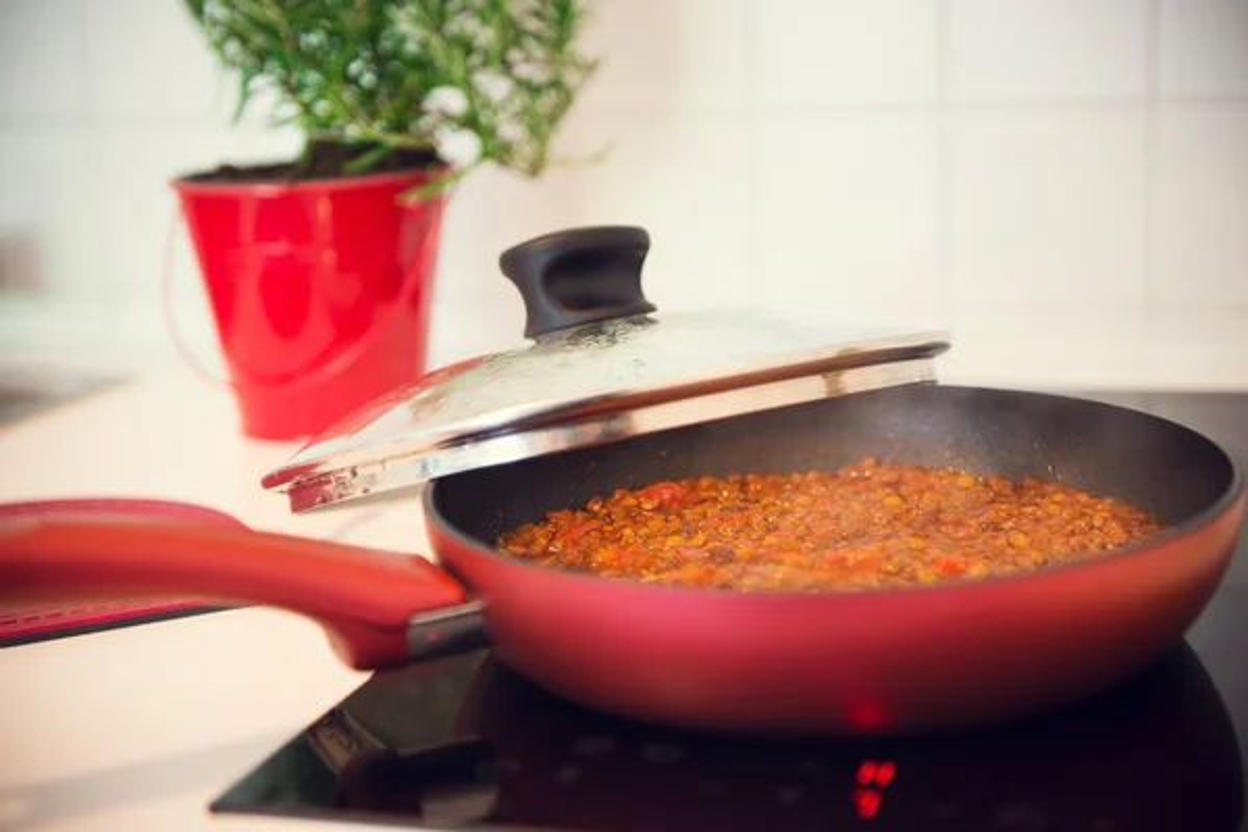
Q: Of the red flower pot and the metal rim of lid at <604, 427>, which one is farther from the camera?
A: red flower pot
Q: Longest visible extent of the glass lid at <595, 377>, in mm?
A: 222
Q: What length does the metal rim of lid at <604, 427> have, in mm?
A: 219
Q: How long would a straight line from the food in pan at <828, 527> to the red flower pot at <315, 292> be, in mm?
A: 285
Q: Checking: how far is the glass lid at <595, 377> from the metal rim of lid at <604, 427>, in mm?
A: 16
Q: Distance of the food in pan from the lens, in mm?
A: 700
